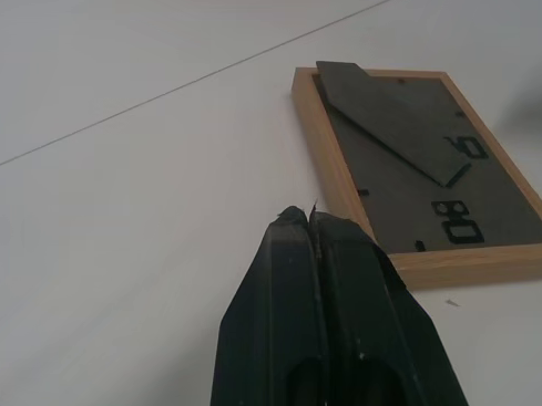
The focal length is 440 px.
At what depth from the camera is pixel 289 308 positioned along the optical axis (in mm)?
64

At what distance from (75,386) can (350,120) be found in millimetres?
176

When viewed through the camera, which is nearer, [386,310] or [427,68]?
[386,310]

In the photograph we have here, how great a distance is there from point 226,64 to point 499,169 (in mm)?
181

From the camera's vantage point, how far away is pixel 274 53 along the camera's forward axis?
0.311 m

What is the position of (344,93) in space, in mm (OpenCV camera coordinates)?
(42, -63, 249)

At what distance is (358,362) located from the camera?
59mm

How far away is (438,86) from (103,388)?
0.247 m

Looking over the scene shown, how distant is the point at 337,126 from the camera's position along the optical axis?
0.765 feet

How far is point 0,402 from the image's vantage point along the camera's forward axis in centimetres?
14.6

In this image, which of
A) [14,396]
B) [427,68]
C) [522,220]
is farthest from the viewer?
[427,68]

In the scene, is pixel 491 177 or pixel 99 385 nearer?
pixel 99 385

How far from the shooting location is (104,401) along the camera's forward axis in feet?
0.494

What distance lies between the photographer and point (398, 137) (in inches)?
9.06

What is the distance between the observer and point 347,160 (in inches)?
8.50

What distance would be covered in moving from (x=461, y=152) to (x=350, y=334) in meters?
0.200

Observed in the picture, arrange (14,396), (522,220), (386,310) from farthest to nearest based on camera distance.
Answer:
(522,220) → (14,396) → (386,310)

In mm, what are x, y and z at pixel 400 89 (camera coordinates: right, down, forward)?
(79, -70, 265)

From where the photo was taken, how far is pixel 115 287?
17.9 centimetres

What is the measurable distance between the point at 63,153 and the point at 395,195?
164 millimetres

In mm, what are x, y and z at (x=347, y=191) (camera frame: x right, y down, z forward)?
(35, -5, 202)

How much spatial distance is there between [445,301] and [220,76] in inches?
7.50

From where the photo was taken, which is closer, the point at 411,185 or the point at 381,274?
the point at 381,274
